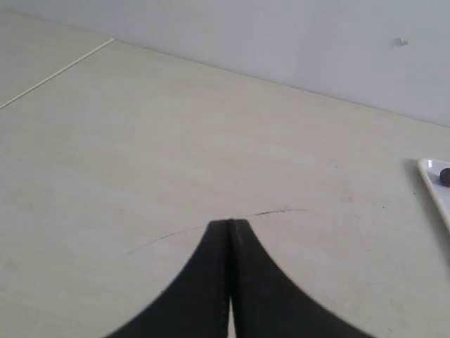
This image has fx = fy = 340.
1. Is it a move to the right to line the TCP up with the tray at <434, 189>?
Yep
2. Along the approach direction, how far is the tray at <434, 189> past the fingertips?
30.6 cm
